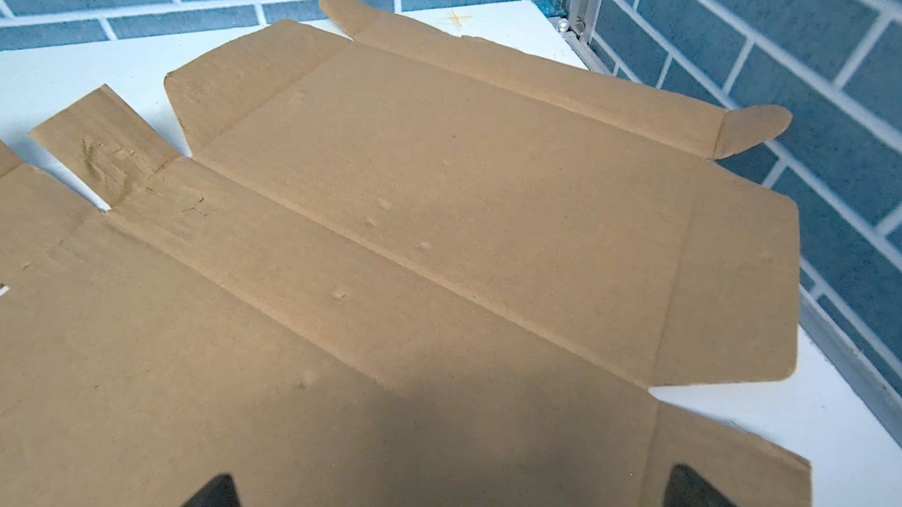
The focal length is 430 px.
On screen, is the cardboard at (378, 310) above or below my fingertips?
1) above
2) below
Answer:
1)
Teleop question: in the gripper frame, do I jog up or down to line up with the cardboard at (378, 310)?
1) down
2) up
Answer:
1)
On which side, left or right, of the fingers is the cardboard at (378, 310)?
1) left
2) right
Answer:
1)
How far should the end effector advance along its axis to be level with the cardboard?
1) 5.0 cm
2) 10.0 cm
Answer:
2)
